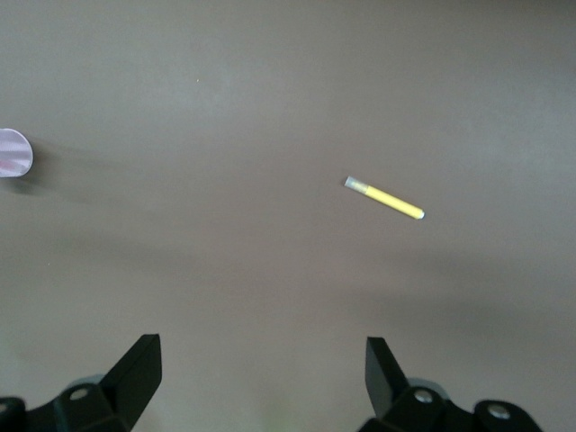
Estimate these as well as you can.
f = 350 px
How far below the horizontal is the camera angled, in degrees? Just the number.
78
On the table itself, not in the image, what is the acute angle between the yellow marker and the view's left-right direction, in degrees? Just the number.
24
